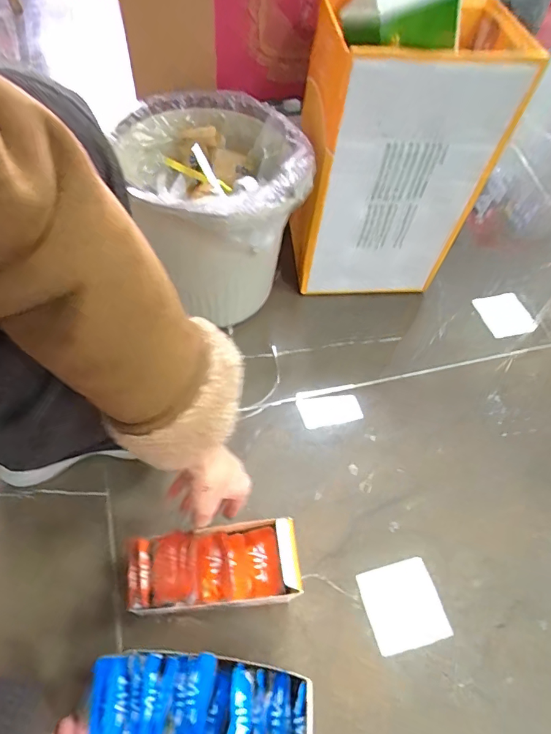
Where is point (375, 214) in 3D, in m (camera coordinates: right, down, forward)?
(0.150, -0.232, 0.670)

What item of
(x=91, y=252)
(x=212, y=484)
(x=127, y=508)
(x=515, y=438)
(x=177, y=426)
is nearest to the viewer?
(x=91, y=252)

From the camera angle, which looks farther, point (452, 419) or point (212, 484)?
point (452, 419)

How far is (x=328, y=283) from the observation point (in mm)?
827

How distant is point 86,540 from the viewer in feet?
1.821

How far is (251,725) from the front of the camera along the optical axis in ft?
1.318

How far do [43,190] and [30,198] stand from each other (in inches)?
0.44

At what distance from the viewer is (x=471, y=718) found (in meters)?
0.506

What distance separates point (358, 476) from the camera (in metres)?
0.643

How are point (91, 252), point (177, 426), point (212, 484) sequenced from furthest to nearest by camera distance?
point (212, 484), point (177, 426), point (91, 252)

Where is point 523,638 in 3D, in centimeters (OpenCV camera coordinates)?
(29.4, 32.2, 55.1)

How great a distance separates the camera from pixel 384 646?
1.677 feet

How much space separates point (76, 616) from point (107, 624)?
0.037m

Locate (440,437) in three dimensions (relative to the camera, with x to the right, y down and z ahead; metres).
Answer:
(0.245, 0.105, 0.678)

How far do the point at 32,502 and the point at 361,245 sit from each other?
24.43 inches

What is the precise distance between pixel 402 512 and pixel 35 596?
47.0cm

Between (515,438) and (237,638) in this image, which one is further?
(515,438)

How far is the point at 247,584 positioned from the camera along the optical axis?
48.6 centimetres

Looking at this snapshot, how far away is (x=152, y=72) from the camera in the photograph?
0.656m

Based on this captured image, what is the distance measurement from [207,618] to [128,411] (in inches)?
13.38

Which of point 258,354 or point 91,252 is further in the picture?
point 258,354

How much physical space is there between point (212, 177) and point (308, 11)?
0.274m

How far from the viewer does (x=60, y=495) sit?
585mm
